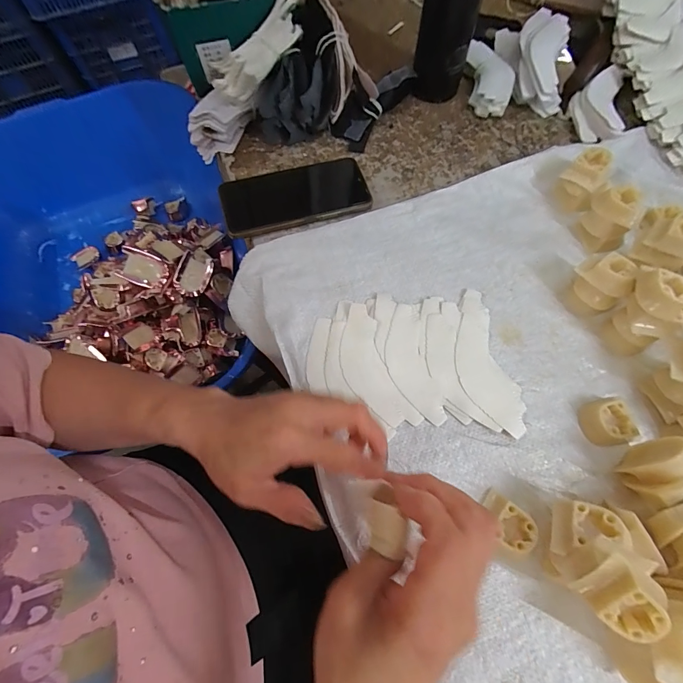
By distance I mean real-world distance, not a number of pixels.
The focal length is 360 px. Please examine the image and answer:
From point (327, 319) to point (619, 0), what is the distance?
1.835ft

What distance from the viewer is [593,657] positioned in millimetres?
251

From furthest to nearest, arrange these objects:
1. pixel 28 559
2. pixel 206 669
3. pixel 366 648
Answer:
1. pixel 206 669
2. pixel 28 559
3. pixel 366 648

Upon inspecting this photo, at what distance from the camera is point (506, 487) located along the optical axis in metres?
0.29

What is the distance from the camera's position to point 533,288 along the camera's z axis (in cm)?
36.2

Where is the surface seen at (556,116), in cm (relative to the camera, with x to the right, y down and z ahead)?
(28.0, -29.3, 46.5)

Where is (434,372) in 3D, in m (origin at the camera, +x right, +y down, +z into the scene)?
(0.084, 0.028, 0.325)

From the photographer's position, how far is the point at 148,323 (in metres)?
0.50

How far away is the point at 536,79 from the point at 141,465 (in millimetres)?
633

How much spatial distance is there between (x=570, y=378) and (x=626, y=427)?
2.18 inches

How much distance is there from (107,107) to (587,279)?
79.0 centimetres

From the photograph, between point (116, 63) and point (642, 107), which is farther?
point (116, 63)

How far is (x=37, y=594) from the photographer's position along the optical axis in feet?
0.56

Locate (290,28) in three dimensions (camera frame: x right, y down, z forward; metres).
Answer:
(-0.060, -0.365, 0.417)

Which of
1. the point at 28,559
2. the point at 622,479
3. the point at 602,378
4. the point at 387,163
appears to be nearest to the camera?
the point at 28,559

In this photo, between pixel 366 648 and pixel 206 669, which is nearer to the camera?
pixel 366 648

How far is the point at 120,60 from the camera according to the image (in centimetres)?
143.4

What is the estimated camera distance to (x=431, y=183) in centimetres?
42.4

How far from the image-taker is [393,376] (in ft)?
1.06

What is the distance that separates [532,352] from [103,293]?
0.52m

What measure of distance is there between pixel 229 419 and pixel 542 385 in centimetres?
27.3

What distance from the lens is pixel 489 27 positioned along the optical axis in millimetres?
543

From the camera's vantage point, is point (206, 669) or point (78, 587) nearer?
point (78, 587)
